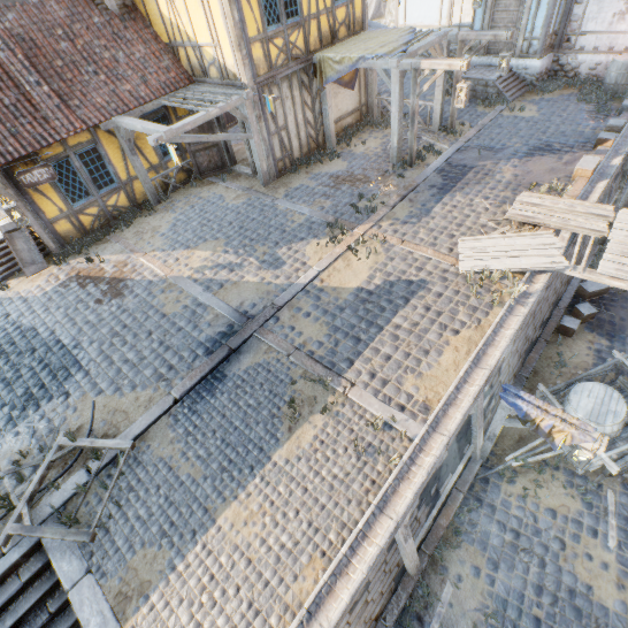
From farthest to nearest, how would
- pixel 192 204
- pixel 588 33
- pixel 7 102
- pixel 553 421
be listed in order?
pixel 588 33, pixel 192 204, pixel 7 102, pixel 553 421

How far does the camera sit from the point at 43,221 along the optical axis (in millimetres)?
10396

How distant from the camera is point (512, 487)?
8.28 metres

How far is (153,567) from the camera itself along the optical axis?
5240 millimetres

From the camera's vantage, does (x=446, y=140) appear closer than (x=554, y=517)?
No

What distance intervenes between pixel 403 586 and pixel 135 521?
16.4ft

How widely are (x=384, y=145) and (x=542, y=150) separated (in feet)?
16.3

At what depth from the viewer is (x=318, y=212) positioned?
1079 cm

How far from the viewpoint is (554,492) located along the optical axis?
26.6 ft

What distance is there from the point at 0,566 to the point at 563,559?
966 cm

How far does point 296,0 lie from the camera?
10232mm

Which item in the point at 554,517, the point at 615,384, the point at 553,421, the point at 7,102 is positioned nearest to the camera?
the point at 553,421

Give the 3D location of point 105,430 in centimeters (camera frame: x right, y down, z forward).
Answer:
(-387, 215, 679)

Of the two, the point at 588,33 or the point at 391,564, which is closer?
the point at 391,564

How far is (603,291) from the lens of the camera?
11.3 meters

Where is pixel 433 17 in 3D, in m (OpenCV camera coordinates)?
(5.64, -14.09, 17.21)

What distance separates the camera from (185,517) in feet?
18.5

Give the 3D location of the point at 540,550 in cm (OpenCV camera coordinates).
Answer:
(443, 464, 748)

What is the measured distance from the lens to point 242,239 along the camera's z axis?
10.4m

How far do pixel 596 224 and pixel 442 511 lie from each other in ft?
23.5

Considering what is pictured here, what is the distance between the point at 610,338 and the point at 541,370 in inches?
91.4

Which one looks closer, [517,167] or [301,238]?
[301,238]

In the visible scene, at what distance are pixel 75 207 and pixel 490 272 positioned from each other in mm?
11642
